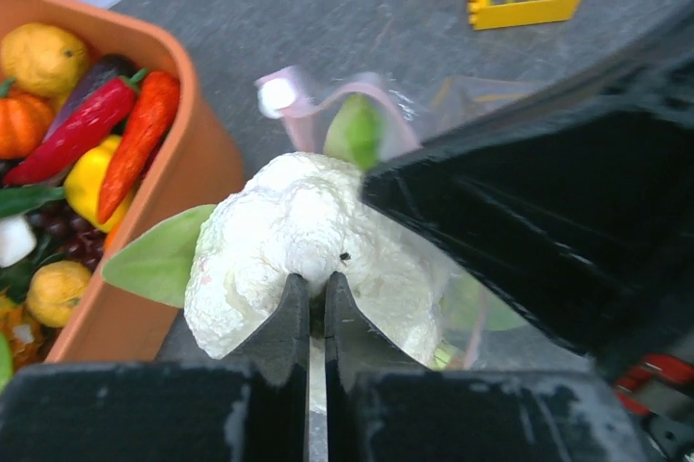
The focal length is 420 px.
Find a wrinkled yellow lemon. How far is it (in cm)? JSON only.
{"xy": [44, 55], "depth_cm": 35.2}
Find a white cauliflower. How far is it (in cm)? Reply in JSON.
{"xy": [280, 230], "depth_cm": 14.6}
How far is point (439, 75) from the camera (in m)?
0.45
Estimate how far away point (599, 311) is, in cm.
10.0
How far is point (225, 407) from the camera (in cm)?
3.2
